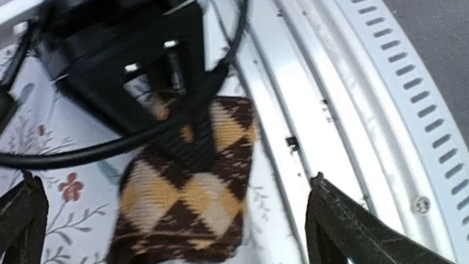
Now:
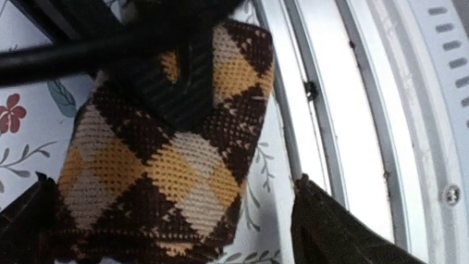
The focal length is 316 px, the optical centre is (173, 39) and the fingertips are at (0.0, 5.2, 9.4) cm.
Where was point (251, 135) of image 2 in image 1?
[244, 170]
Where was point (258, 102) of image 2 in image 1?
[246, 147]
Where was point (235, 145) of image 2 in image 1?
[234, 177]
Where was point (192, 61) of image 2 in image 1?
[199, 128]
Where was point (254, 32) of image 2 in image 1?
[238, 102]
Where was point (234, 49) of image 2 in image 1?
[225, 115]
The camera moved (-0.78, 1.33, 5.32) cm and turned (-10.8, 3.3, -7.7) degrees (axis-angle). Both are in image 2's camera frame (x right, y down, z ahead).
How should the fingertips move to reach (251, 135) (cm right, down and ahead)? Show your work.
In image 1: (244, 170)
Lens distortion: large, but it has little effect on this depth
Without the rotation = (244, 170) rotated by (10.8, -3.3, 7.7) degrees = (208, 110)
Shift in x = 208 - 251 = -43 px
Pixels from centre = 208 - 173 = 35 px
Depth = (focal length · move right - pixels from centre · move ahead) / shift = (316 · (-0.78) - 35 · 5.32) / (-43) = (-246.48 - 186.2) / (-43) = -432.68 / (-43) = 10.1 cm
Right of the camera ≈ 2.6 cm
Down from the camera ≈ 3.2 cm
Offset = (right, down, depth) - fingertips = (2.6, 3.2, 10.1) - (0.0, 5.2, 9.4) = (2.6, -2.0, 0.7) cm
If I closed now, would that point be between the fingertips? maybe
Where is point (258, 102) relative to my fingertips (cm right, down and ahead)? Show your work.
In image 1: (246, 147)
Lens distortion: small
Without the rotation = (246, 147) rotated by (10.8, -3.3, 7.7) degrees = (214, 90)
Shift in x = 214 - 258 = -44 px
Pixels from centre = 214 - 173 = 41 px
Depth = (focal length · move right - pixels from centre · move ahead) / shift = (316 · (-0.78) - 41 · 5.32) / (-44) = (-246.48 - 218.12) / (-44) = -464.6 / (-44) = 10.6 cm
Right of the camera = (x - centre x) · depth / focal length = (258 - 173) · 10.6 / 316 = 2.9 cm
Down from the camera = (y - centre y) · depth / focal length = (102 - 39) · 10.6 / 316 = 2.1 cm
Offset = (right, down, depth) - fingertips = (2.9, 2.1, 10.6) - (0.0, 5.2, 9.4) = (2.9, -3.1, 1.2) cm
If I closed now, would that point be between the fingertips? no
